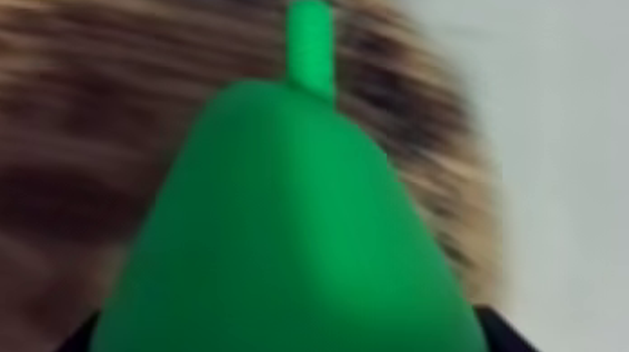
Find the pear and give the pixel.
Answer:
(290, 324)

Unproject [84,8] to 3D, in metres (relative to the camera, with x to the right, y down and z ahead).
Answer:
(-0.067, -0.049, 0.193)

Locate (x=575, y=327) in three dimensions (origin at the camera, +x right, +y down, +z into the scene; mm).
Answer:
(108, 63, 273)

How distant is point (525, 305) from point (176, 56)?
0.161m

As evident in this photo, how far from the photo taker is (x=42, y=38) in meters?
0.193

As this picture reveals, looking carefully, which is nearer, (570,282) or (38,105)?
(38,105)

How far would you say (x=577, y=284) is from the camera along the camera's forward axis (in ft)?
0.877

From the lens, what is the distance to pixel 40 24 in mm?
191

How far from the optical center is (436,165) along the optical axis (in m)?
0.230

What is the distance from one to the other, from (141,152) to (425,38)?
0.095 metres

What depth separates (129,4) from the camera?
0.643 feet

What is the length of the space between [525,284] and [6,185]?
18.9 cm

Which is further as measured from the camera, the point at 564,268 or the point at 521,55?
the point at 564,268

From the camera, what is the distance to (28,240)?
207 millimetres

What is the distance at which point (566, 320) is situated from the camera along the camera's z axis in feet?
0.888

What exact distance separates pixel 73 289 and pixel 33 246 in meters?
0.019

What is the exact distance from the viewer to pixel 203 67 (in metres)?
0.207

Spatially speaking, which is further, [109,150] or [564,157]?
[564,157]
